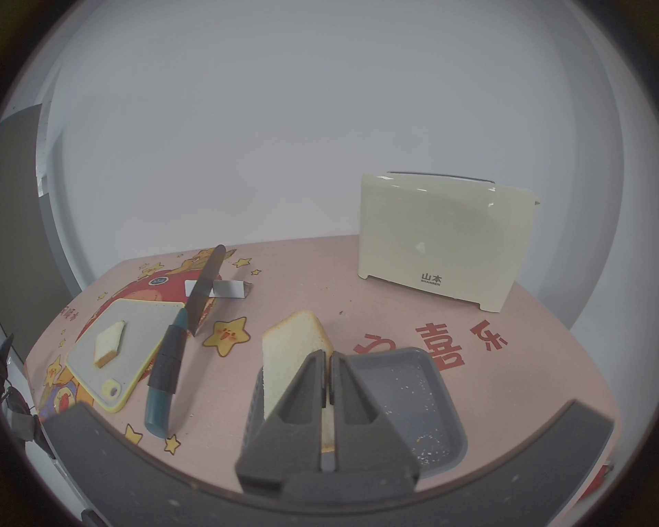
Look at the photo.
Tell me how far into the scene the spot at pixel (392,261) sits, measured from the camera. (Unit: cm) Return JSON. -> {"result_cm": 23.6}
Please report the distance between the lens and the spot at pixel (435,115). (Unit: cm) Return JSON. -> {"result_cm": 31.7}
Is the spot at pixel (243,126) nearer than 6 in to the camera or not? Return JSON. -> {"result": false}
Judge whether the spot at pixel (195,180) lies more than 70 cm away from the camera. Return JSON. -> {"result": false}
